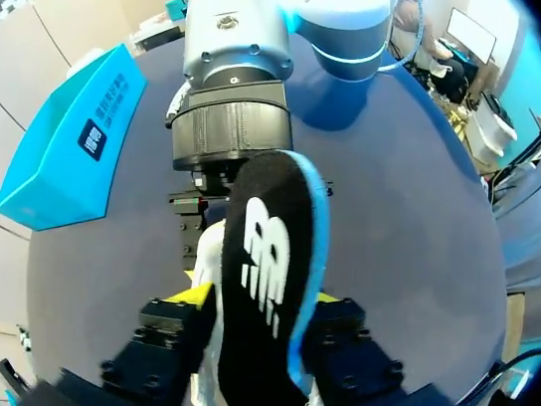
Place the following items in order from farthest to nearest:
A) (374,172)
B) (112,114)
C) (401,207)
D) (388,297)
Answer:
(112,114)
(374,172)
(401,207)
(388,297)

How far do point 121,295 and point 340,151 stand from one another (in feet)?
1.147

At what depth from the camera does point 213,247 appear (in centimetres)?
11.4

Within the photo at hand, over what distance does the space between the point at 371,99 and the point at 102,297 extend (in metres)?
0.533

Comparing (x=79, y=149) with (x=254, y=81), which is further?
(x=79, y=149)

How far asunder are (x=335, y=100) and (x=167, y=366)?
377 mm

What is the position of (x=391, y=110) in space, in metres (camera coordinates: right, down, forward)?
(0.215, -0.159, 0.299)

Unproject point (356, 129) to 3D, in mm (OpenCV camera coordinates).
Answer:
(130, -108, 283)

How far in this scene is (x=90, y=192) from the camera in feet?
0.742

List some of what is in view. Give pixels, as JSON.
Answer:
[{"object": "insole", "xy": [265, 289]}]

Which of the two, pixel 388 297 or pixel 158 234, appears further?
pixel 158 234

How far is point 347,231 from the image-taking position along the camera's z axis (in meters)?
0.224

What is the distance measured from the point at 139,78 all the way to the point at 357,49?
1.524ft

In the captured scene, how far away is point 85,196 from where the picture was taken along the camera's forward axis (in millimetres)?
212

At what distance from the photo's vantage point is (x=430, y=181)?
24.1cm

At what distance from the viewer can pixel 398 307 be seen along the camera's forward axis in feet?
0.601

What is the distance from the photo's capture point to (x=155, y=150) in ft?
0.970

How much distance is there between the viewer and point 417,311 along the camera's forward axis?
0.177m
